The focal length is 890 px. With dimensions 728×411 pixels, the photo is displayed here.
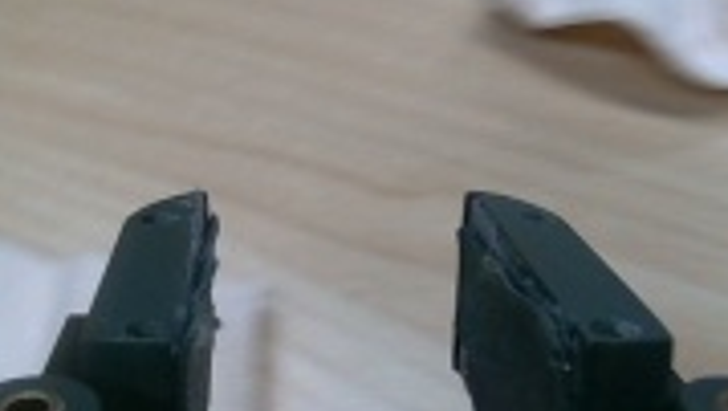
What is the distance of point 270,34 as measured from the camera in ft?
0.74

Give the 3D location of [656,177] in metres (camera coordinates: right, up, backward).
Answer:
(0.058, 0.006, -0.185)

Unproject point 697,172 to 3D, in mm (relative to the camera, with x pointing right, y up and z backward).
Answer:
(66, 6, -185)

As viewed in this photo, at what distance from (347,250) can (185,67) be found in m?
0.07

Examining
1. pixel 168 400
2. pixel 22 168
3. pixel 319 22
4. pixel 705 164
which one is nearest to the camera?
pixel 168 400

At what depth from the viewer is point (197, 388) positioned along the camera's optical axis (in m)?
0.08

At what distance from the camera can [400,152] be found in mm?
197

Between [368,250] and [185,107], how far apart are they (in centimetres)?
6.4

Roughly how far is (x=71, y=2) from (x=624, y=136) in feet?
0.51

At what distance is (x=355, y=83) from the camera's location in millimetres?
212

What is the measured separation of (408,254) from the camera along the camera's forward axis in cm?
17.9

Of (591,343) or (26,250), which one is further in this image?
(26,250)

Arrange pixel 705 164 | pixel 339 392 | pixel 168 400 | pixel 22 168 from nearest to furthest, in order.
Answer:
pixel 168 400
pixel 339 392
pixel 705 164
pixel 22 168

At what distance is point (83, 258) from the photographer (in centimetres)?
18.7

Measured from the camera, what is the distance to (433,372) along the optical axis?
16.3 cm

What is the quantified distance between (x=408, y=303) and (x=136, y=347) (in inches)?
4.15

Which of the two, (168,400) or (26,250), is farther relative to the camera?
(26,250)

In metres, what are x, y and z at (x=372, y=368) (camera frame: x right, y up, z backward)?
(0.001, -0.030, -0.164)

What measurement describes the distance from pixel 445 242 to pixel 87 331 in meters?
0.12

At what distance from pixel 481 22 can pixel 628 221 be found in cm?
6.7

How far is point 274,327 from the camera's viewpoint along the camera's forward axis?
17.2 centimetres

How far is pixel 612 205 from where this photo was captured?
0.597 ft

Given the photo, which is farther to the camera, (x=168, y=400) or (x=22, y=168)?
(x=22, y=168)
